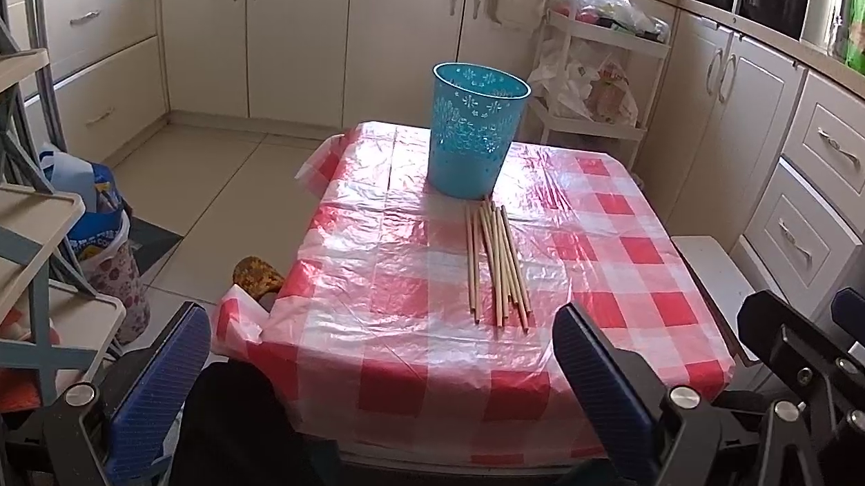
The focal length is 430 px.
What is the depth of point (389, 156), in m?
0.66
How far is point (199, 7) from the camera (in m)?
1.34
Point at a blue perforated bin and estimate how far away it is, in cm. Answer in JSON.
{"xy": [479, 100], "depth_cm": 49.2}
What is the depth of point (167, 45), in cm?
143.0
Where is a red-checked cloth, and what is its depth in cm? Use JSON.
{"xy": [372, 349], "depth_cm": 34.9}
